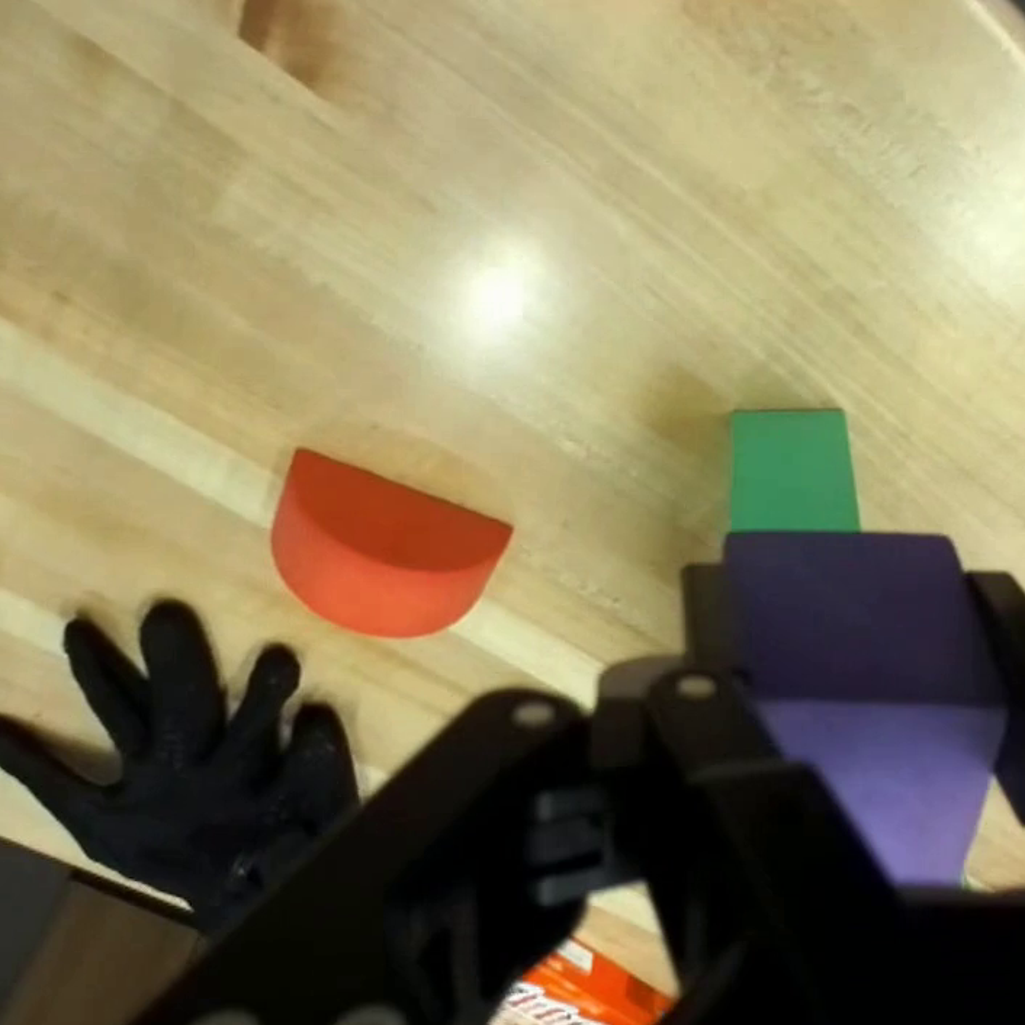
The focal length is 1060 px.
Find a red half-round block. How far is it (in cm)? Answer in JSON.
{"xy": [388, 550], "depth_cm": 35.2}
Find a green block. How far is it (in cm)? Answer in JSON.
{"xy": [793, 472], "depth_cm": 31.9}
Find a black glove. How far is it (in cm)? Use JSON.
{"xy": [199, 771], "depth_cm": 45.6}
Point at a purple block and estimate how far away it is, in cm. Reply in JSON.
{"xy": [873, 617], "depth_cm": 15.5}
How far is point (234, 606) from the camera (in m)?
0.42
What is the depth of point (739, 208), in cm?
29.9
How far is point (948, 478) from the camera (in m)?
0.36
